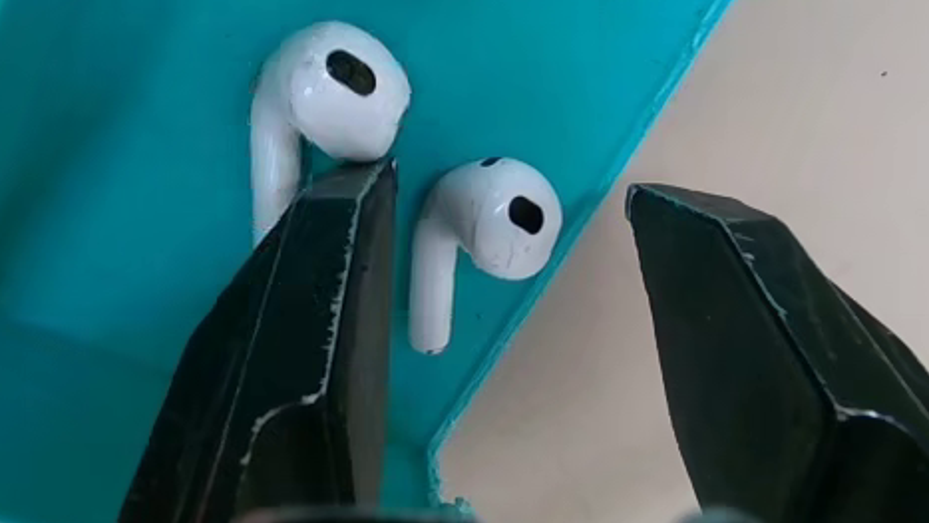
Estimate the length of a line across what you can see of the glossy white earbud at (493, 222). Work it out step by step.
Physical span ~ 2.4 cm
Edges: (411, 289), (547, 179)
Span in pixels = sqrt((547 - 411)**2 + (289 - 179)**2) = 175 px
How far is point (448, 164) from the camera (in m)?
0.105
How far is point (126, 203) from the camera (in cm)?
9.9
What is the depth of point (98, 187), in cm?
9.7
